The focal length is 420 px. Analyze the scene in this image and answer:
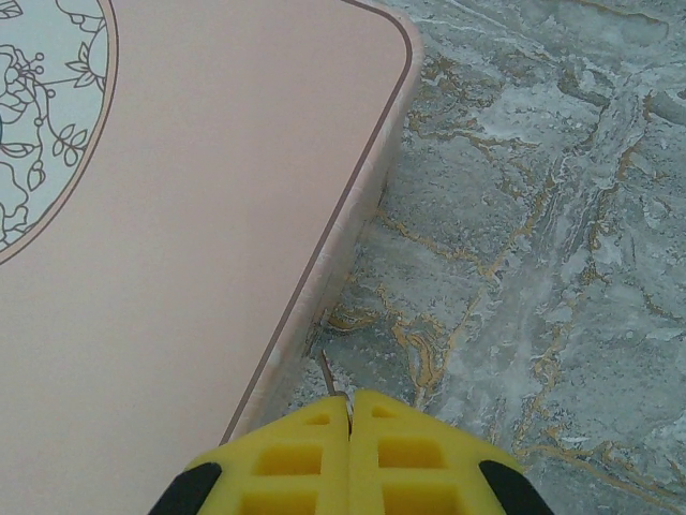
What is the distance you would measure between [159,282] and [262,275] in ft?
0.090

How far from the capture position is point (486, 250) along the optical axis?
0.184m

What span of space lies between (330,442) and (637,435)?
160 mm

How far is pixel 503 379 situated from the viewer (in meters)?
0.173

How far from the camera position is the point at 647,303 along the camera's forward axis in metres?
0.177

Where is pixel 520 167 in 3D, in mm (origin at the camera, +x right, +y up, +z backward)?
(81, 41, -191)

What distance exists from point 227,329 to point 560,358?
140 mm

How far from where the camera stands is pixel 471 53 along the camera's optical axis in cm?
20.3

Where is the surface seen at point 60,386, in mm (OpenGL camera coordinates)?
(-74, -34, -108)

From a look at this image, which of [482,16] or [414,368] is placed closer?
[414,368]

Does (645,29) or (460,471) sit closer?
(460,471)

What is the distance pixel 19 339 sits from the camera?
0.365 feet

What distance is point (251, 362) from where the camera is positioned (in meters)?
0.105

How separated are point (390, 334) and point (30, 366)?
4.89 inches

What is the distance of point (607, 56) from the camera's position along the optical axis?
0.655ft

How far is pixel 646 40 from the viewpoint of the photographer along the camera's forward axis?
20.0 centimetres

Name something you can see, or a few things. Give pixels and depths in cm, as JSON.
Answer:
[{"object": "key", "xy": [325, 370], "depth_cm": 17.8}]

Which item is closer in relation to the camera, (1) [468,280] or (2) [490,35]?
(1) [468,280]
